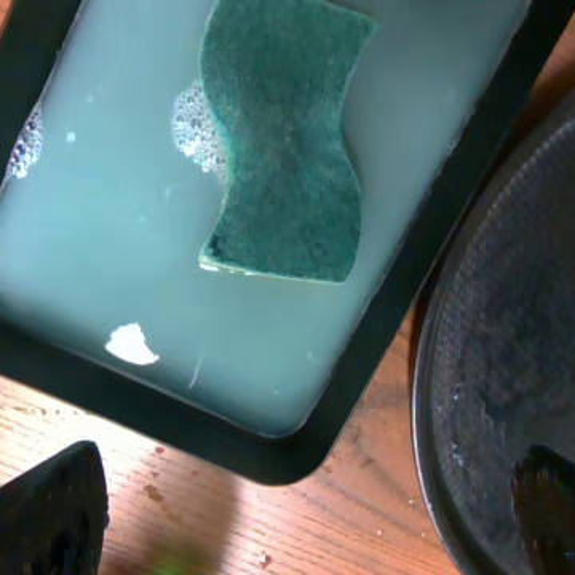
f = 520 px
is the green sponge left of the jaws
yes

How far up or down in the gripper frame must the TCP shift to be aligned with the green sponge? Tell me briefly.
Just 68 mm up.

